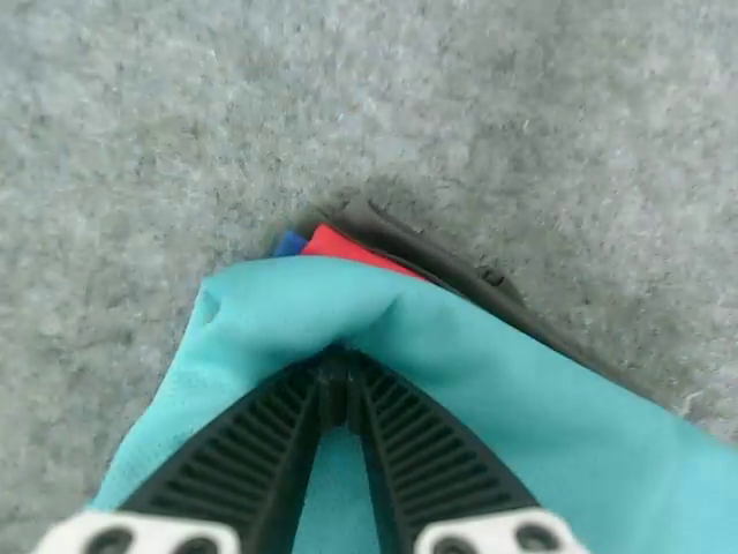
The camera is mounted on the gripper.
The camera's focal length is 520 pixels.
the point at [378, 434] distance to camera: 101 millimetres
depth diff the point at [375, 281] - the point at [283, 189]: -33 millimetres
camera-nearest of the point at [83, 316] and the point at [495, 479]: the point at [495, 479]
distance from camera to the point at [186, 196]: 145 millimetres
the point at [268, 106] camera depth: 149 millimetres
